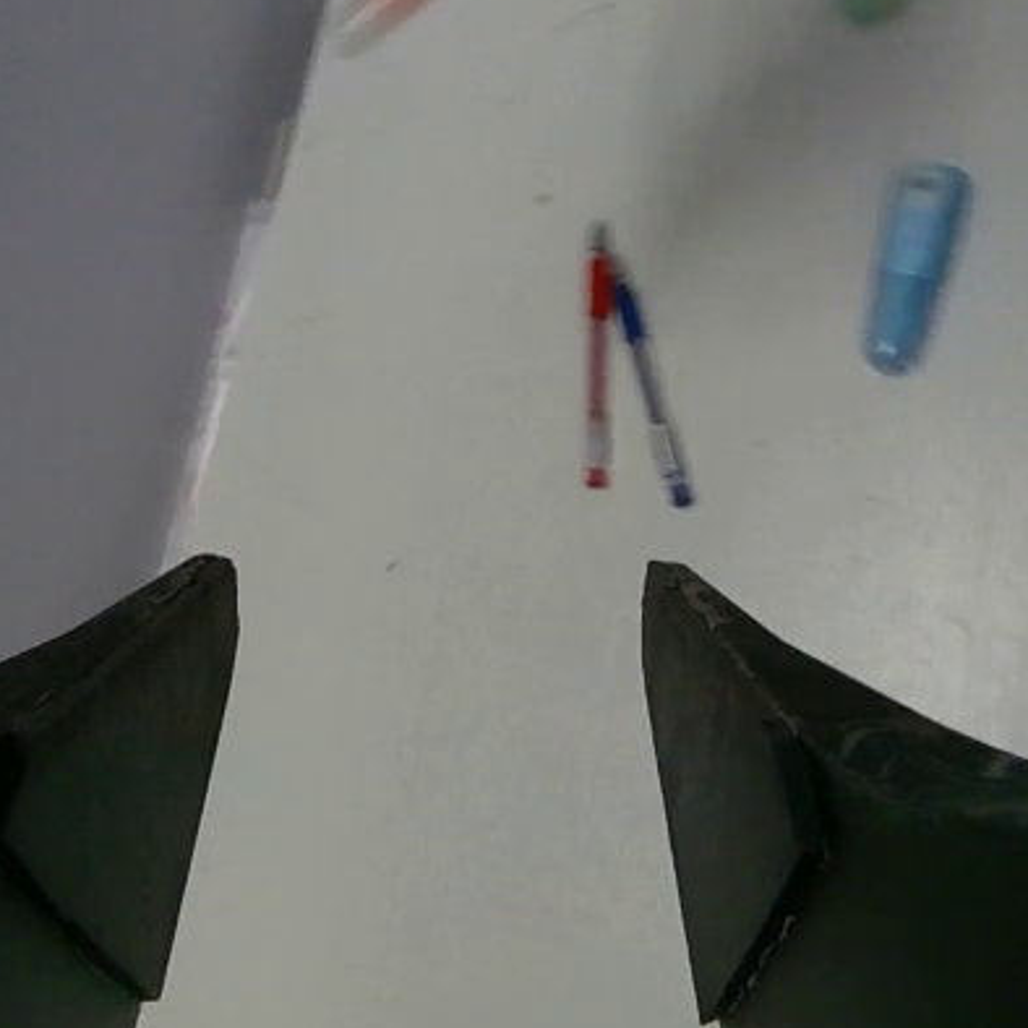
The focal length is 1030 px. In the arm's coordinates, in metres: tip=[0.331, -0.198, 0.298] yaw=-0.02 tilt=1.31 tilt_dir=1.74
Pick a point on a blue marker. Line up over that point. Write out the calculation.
Blue marker: pixel (935, 191)
Going straight down, the gripper lands at: (902, 750)
Offset right in the image ≈ 0.046 m
Offset up in the image ≈ 0.207 m
Image right, in the arm's axes = (cos(yaw), sin(yaw)) = (cos(-0.02), sin(-0.02)) = (1.000, -0.020)
Image up, in the arm's axes = (-sin(yaw), cos(yaw)) = (0.020, 1.000)
Move = offset right × image right + offset up × image up = 0.046 × (1.000, -0.020) + 0.207 × (0.020, 1.000) = (0.050, 0.206) m
Target = tip + move = (0.331, -0.198) + (0.050, 0.206) = (0.381, 0.008) m
Distance to move = √(0.050² + 0.206²) = 0.212 m
Lined up before moving (within 0.02 m)? 0.212 ≥ 0.02, so no
